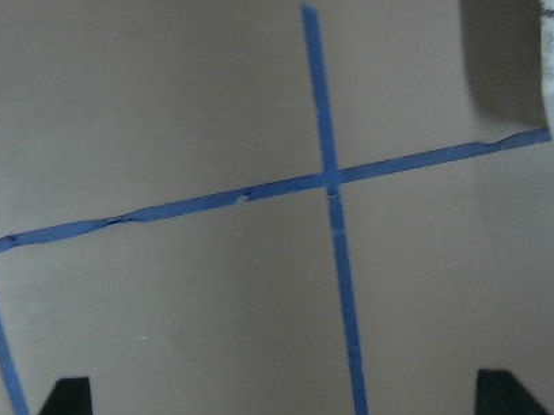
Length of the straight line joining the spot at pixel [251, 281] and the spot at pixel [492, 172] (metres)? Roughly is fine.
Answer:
0.18
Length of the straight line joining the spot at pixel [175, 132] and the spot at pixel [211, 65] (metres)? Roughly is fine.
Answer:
0.05
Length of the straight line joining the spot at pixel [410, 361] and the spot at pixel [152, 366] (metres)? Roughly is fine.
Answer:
0.19
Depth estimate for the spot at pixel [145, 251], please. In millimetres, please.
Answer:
417
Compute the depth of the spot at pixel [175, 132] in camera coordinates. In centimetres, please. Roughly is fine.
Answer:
39
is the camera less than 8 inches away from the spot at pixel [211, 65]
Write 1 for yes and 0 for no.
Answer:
0
